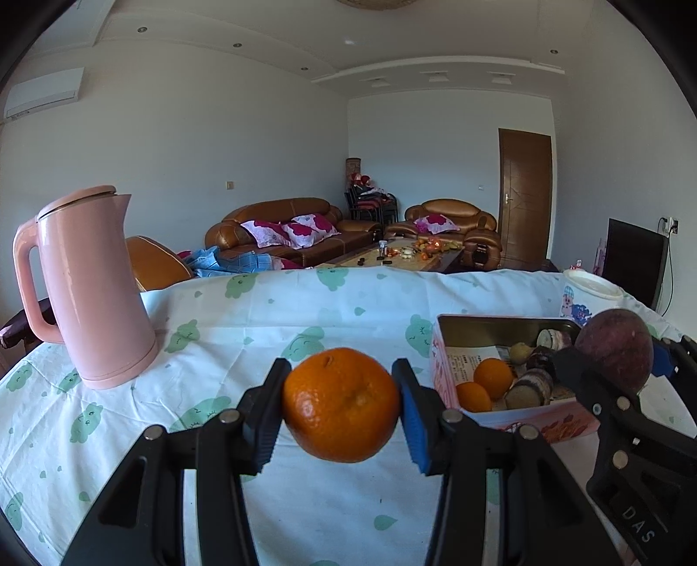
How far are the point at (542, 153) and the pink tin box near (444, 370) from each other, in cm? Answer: It's about 456.5 centimeters.
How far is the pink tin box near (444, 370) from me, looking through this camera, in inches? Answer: Depth: 8.0 inches.
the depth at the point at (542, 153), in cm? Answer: Close to 275.4 centimeters.
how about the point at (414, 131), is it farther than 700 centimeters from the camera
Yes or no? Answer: No.
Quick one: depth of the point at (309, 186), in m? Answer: I'd say 3.615 meters.
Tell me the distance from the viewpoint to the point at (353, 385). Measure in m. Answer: About 0.088 meters.
